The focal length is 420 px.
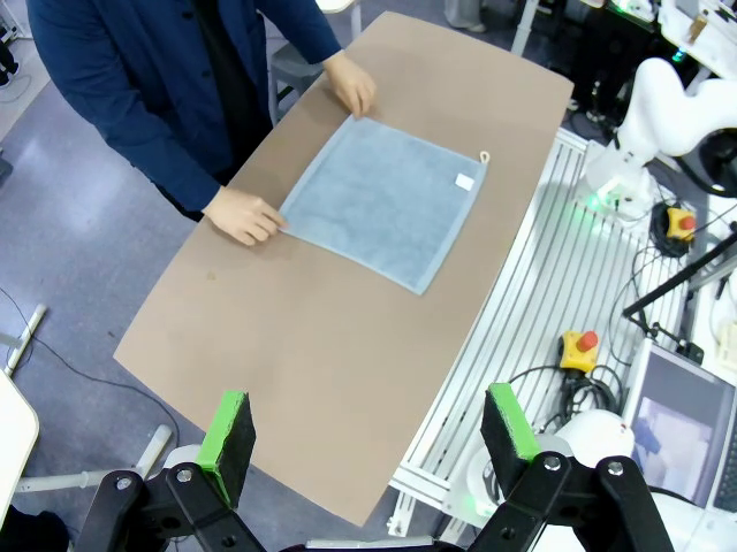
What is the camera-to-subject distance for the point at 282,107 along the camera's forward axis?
6.652 ft

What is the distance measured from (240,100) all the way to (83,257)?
1589mm

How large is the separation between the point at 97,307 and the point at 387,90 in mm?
1675

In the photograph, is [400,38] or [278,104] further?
[278,104]

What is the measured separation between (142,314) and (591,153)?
1.220 m

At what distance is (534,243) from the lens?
967mm

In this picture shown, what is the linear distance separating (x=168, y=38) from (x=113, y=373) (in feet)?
5.144

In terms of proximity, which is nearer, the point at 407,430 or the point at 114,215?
the point at 407,430

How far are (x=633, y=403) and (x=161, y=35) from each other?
3.885 feet

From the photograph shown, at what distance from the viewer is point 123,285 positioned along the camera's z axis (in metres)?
1.767

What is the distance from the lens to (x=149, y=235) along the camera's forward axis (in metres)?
1.852

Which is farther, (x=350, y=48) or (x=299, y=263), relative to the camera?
(x=350, y=48)

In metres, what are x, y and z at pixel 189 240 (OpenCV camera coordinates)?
(-0.379, -0.091, 0.836)

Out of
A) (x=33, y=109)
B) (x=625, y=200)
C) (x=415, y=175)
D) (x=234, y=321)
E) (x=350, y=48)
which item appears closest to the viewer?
(x=234, y=321)

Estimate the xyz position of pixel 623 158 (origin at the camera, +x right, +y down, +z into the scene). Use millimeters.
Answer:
(625, -306, 855)

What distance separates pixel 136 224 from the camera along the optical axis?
187.5 cm

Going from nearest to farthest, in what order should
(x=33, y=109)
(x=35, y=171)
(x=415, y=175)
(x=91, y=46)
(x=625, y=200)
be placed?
(x=91, y=46), (x=415, y=175), (x=625, y=200), (x=35, y=171), (x=33, y=109)

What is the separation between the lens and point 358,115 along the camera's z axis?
0.913 metres

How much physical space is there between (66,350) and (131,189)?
907 mm

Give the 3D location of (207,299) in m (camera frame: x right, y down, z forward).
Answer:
(-0.316, 0.032, 0.790)

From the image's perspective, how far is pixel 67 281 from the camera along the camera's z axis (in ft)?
5.861

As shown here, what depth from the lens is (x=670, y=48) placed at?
1405 millimetres

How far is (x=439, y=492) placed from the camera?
78.5cm
